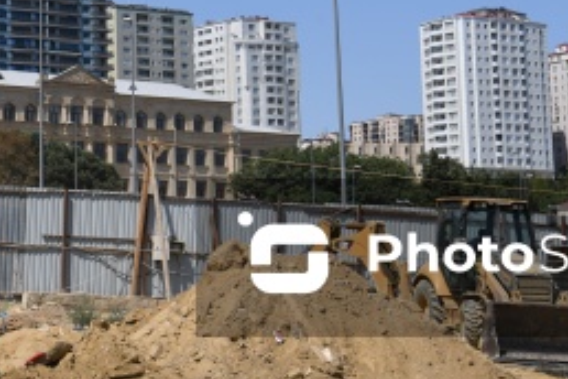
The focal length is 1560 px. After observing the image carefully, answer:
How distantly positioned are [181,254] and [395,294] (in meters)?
9.45

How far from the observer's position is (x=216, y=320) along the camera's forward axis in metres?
18.0

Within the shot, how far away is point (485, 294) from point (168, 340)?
26.7 ft

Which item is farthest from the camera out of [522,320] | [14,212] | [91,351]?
[14,212]

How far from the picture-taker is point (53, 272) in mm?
32639

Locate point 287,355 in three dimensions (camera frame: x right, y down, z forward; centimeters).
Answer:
(3, 186, 1767)

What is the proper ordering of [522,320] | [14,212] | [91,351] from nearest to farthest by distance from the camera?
1. [91,351]
2. [522,320]
3. [14,212]

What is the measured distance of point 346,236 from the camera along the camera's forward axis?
26402 millimetres

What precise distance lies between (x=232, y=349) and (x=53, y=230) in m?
15.7

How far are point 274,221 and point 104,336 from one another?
1762cm

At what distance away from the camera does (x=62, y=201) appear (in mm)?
32786

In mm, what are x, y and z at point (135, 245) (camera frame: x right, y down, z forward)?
(-3169, 1203, 33292)

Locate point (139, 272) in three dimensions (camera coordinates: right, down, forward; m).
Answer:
(-3.07, 1.76, 33.30)

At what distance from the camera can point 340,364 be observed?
58.7ft

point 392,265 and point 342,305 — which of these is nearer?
point 342,305

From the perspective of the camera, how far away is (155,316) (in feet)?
61.9

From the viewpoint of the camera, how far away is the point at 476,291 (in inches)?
990

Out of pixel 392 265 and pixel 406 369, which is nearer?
pixel 406 369

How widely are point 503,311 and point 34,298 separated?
11153 millimetres

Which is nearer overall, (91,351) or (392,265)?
(91,351)

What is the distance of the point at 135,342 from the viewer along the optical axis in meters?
18.2

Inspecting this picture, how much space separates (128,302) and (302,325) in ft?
43.4

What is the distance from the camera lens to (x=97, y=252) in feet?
108
